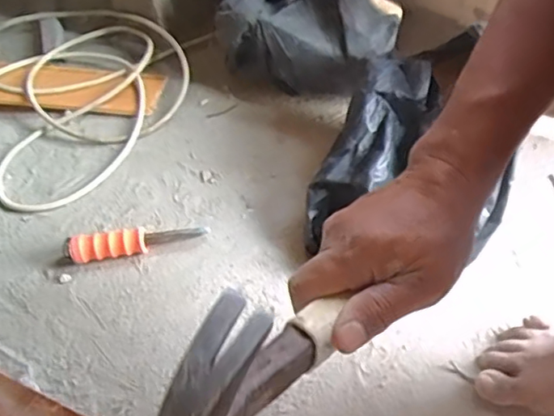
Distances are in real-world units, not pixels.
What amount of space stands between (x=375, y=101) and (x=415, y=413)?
339 mm

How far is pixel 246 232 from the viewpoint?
69.8 cm

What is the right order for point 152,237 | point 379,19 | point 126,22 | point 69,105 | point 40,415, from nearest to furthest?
point 40,415 < point 152,237 < point 379,19 < point 69,105 < point 126,22

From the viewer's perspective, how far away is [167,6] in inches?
34.73

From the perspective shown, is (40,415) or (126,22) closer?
(40,415)

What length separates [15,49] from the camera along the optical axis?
100.2cm

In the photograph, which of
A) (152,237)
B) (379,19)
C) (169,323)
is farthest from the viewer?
(379,19)

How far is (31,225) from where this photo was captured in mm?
715

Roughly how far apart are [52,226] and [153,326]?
0.21m

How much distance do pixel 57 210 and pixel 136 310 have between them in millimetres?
198

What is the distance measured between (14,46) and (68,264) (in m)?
0.53

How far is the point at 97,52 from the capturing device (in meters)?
0.93

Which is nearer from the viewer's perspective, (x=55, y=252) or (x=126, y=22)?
(x=55, y=252)

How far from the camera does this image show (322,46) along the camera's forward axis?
0.75m

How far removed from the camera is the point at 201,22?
929 mm

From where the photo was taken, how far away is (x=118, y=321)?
623mm

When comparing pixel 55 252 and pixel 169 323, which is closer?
pixel 169 323

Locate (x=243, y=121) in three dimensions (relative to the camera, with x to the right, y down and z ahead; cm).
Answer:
(-5.0, -12.9, 83.2)

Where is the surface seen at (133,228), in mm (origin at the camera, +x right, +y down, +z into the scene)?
(-177, 25, 684)

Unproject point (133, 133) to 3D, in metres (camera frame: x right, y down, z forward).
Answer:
(-0.207, -0.108, 0.806)

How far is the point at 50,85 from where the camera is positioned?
849mm

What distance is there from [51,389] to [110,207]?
0.25 meters

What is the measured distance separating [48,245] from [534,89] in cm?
58.3
